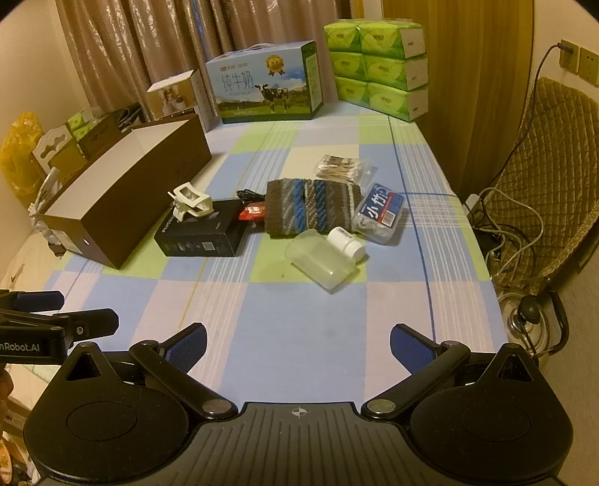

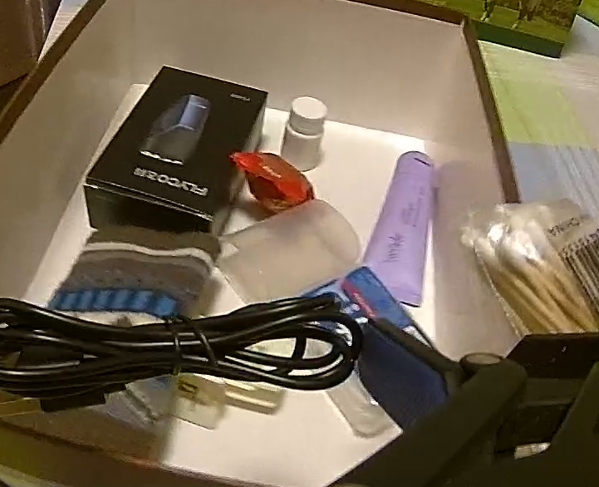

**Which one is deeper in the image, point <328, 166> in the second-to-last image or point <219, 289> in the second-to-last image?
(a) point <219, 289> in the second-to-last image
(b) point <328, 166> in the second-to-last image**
b

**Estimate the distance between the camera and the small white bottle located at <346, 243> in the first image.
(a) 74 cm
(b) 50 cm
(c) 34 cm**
c

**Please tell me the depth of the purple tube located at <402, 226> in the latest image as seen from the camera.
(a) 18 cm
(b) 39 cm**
b

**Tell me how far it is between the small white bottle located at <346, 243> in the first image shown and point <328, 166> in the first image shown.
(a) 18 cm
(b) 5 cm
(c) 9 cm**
a

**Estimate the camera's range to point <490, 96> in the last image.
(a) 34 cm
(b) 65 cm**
a

